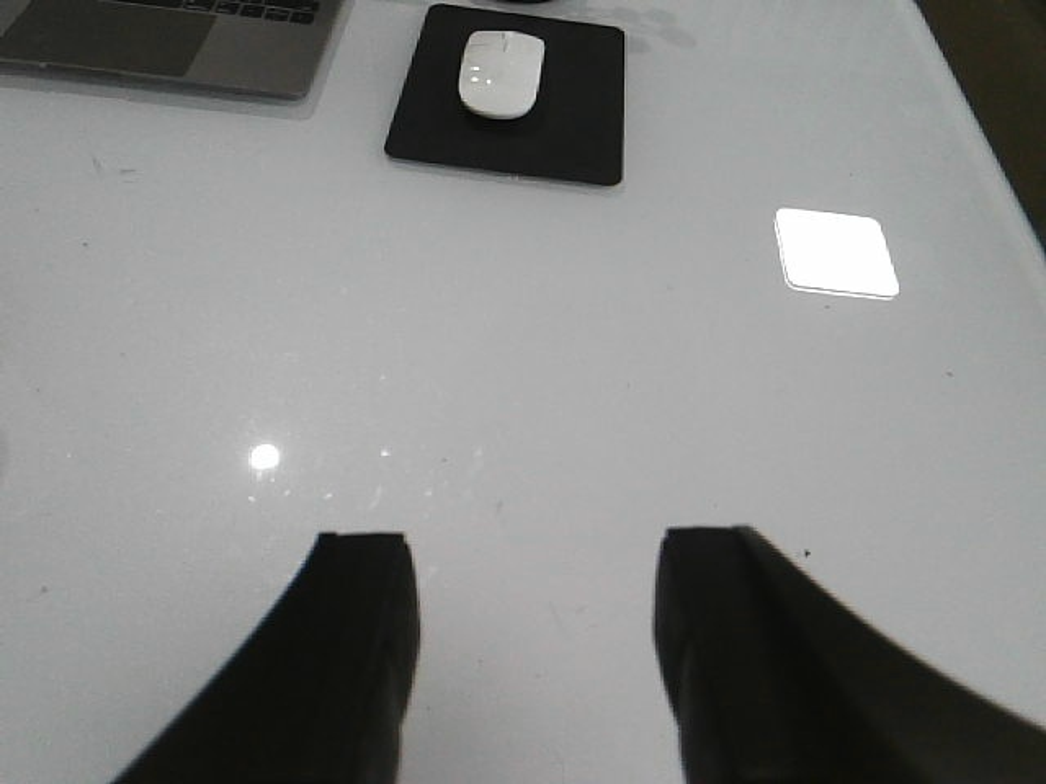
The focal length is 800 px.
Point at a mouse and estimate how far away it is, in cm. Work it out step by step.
Pixel: (499, 77)
Endpoints: (461, 69), (538, 80)
Size in pixels = sqrt((538 - 461)**2 + (80 - 69)**2) = 78 px
Actual size ~ 5.5 cm
Distance from the camera = focal length * actual size / size in pixels = 800 * 5.5 / 78 = 56.4 cm
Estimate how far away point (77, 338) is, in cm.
42.9
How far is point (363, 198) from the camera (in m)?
0.52
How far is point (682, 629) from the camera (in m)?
0.10
